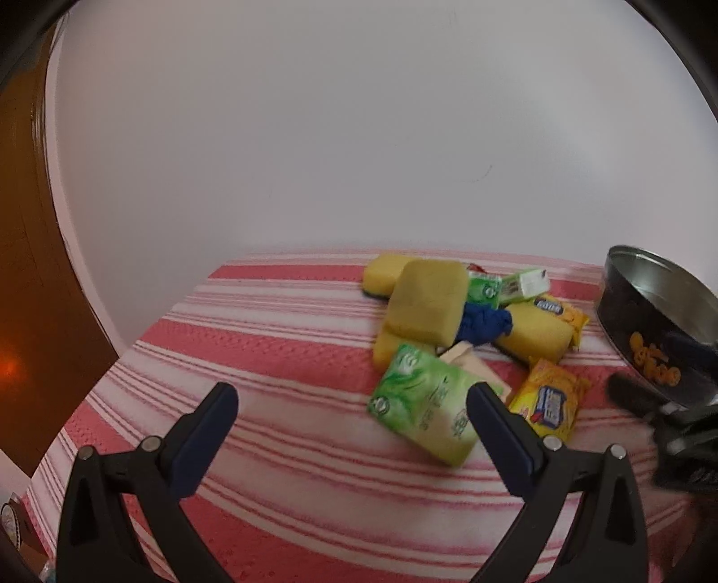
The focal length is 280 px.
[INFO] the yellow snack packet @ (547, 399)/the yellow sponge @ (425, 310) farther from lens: the yellow sponge
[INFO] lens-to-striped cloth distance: 14.9 cm
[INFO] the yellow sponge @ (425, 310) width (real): 5.8 cm
